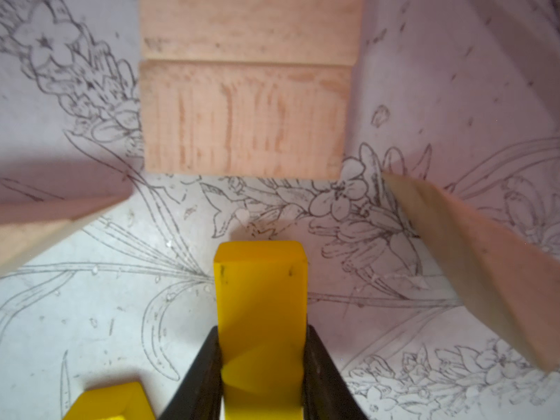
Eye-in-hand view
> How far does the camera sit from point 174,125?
I'd say 6.6 cm.
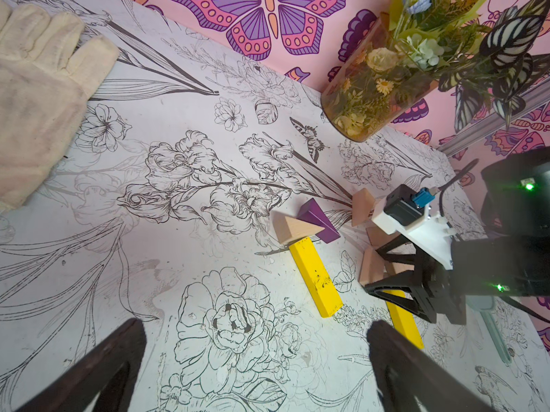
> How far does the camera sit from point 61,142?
I'd say 20.5 cm.
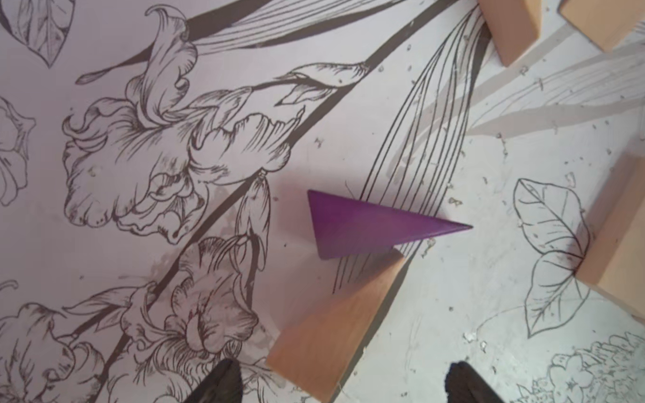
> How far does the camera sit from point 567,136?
I'd say 13.8 cm.
